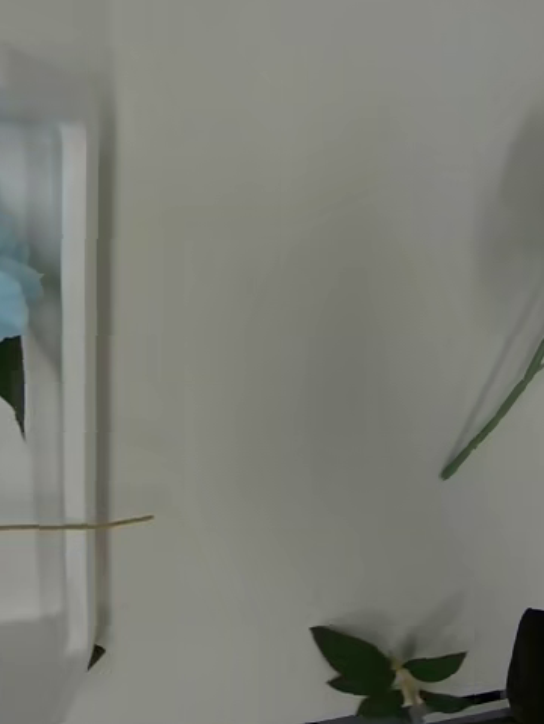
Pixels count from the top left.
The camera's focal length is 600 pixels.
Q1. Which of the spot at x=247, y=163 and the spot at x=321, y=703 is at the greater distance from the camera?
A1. spot at x=321, y=703

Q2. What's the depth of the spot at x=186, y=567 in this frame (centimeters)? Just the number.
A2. 43.4

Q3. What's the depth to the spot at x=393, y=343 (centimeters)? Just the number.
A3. 40.5

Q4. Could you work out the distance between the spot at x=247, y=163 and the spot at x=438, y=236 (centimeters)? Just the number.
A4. 13.5

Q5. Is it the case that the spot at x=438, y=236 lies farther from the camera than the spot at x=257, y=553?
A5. no

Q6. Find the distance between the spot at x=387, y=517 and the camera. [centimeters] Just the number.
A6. 46.0

